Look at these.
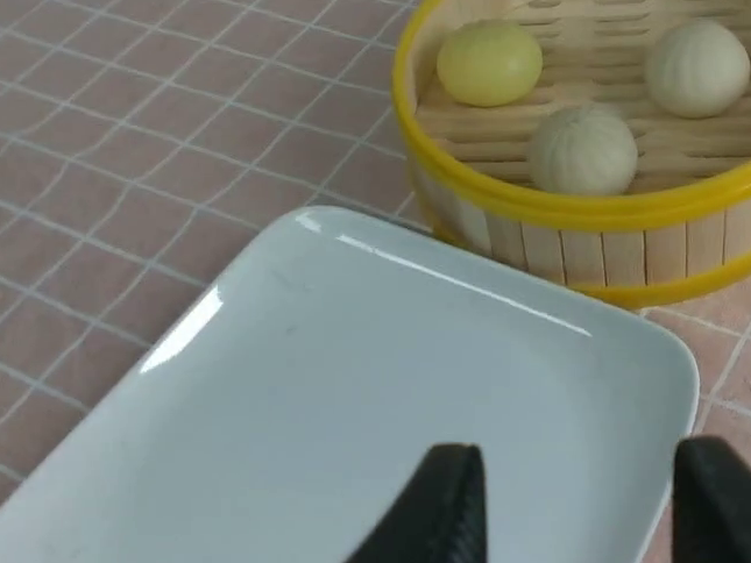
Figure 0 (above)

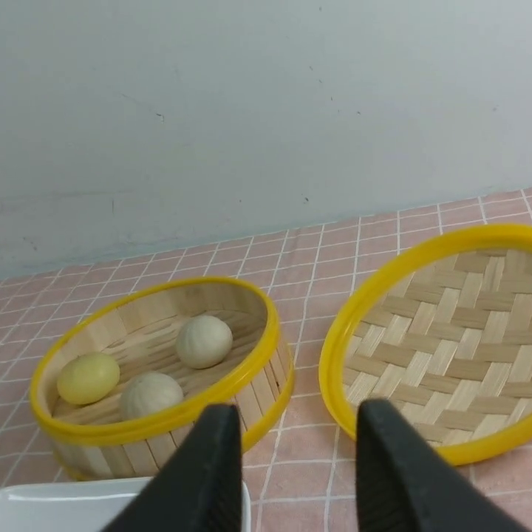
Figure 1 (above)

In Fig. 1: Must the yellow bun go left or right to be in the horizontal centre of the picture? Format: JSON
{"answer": "right"}
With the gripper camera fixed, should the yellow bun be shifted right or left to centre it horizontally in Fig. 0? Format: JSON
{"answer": "left"}
